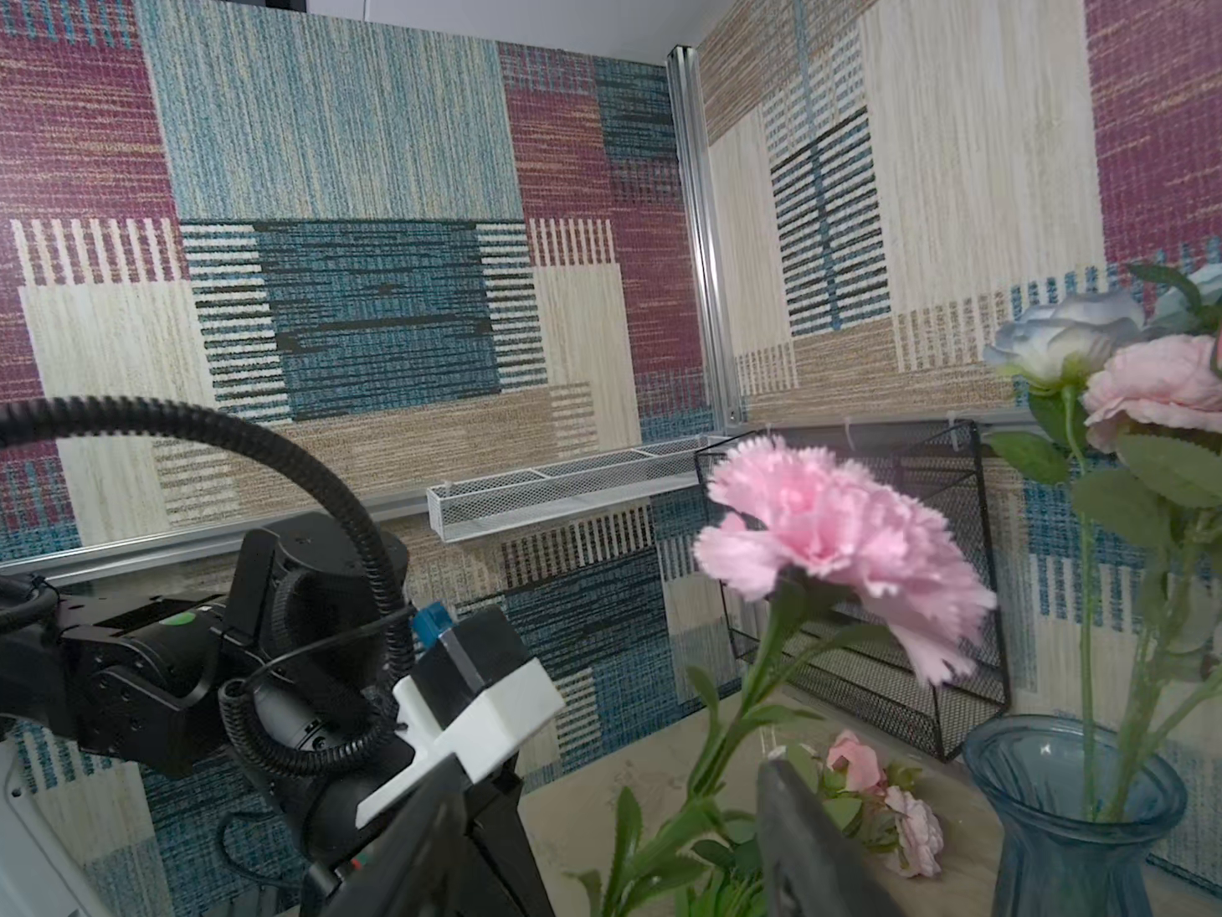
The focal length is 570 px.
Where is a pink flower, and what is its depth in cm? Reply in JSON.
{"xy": [1159, 384], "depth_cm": 30.0}
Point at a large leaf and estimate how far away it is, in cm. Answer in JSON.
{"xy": [1176, 468], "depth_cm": 28.5}
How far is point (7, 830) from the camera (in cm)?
36.4
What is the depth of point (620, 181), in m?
0.855
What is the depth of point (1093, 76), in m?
0.460
